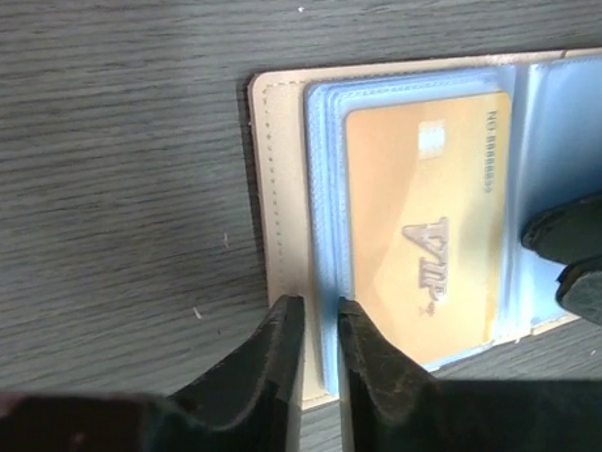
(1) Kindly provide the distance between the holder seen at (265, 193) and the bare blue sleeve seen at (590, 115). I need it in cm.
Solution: 11.5 cm
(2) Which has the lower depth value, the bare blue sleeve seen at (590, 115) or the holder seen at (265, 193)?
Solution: the holder
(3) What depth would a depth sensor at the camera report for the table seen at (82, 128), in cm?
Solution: 12.1 cm
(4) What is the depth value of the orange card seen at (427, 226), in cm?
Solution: 15.7 cm
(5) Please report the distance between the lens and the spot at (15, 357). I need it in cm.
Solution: 12.9 cm
